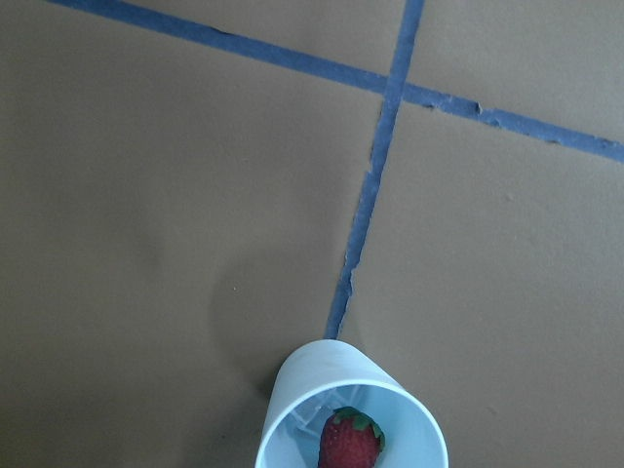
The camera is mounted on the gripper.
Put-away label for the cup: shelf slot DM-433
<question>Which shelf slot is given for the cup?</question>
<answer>DM-433</answer>
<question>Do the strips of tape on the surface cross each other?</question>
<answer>Yes, they do.</answer>
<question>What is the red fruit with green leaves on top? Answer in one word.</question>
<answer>Strawberry</answer>
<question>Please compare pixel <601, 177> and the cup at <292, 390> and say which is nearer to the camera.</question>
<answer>The cup at <292, 390></answer>
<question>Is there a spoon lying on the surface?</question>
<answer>No, there isn't.</answer>
